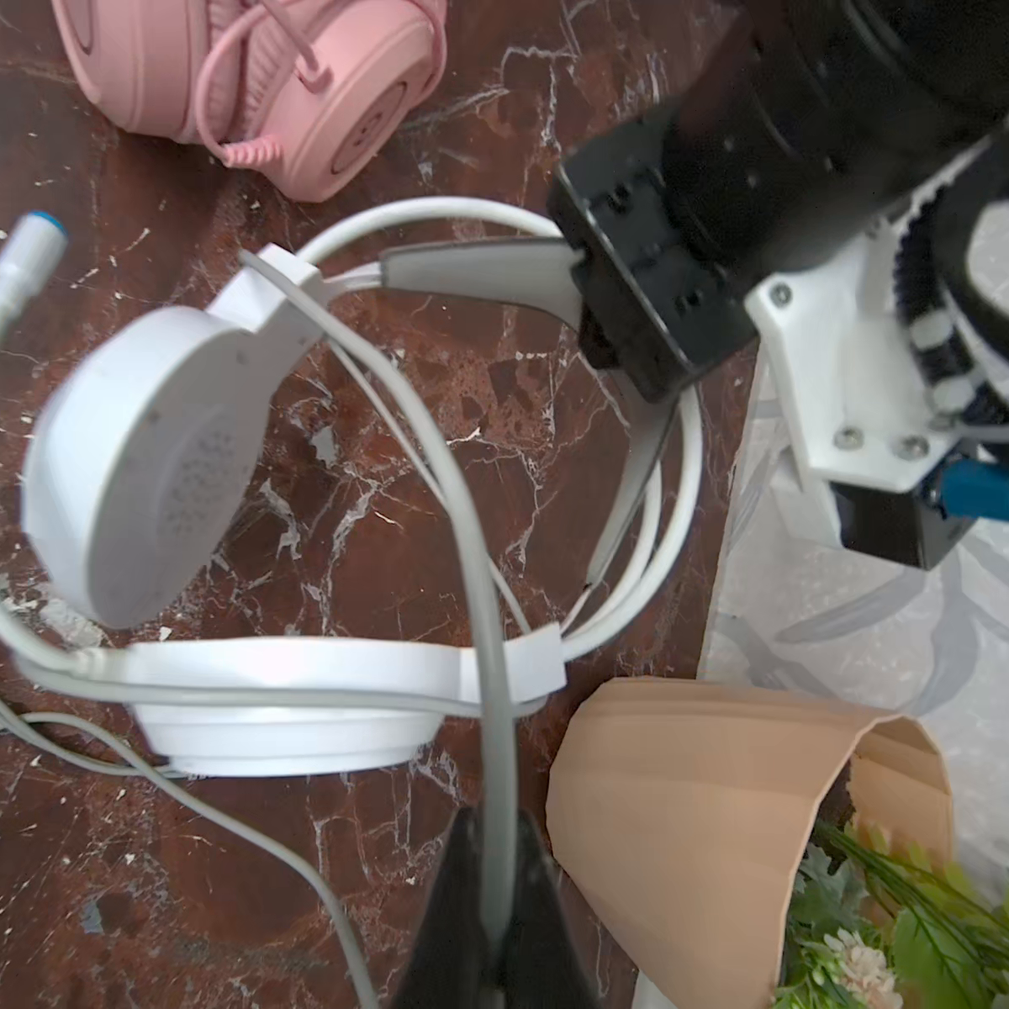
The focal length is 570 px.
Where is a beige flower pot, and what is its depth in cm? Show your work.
Position in the image: (693, 772)
Opposite edges: (600, 916), (857, 705)
Span in pixels = sqrt((857 - 600)^2 + (916 - 705)^2) = 333 px
True span ≈ 18.7 cm
Depth = focal length * true span / span in pixels = 570 * 18.7 / 333 = 32.0 cm
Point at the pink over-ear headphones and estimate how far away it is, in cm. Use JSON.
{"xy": [283, 81], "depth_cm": 22.6}
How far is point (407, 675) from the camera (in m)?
0.149
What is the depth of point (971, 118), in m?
0.105
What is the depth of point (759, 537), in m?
0.537
